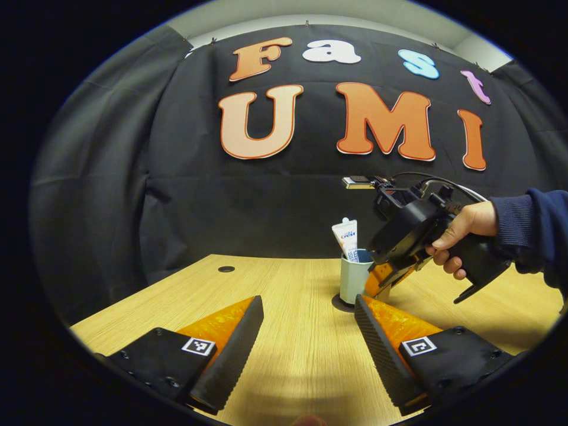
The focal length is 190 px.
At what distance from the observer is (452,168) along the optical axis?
0.51 meters

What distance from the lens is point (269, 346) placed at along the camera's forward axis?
247 mm

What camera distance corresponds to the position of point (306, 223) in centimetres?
66.1

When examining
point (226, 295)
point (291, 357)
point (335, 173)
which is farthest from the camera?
point (335, 173)

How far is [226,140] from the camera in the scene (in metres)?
0.65

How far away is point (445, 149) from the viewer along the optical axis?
50.1 cm

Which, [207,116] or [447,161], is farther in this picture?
[207,116]

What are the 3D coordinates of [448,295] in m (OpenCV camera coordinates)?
(0.415, 0.245, 0.303)

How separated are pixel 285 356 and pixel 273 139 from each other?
67.6 centimetres

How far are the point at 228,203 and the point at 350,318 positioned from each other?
1.923 ft

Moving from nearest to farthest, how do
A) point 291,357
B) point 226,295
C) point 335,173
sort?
1. point 291,357
2. point 226,295
3. point 335,173

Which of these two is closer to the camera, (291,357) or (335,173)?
(291,357)

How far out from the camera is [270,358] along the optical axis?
0.22m

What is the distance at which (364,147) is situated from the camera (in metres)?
0.57

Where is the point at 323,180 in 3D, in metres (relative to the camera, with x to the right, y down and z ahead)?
(0.131, -0.127, 0.621)

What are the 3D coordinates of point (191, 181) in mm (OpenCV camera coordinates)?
(-373, -144, 689)

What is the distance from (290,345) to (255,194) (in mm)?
546

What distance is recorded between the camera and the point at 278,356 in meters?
0.22

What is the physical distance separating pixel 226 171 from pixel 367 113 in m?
0.57

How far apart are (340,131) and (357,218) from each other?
35.6 centimetres

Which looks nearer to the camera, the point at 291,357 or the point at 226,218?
the point at 291,357

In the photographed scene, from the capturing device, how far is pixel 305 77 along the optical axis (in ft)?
1.83

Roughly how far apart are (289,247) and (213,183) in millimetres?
398
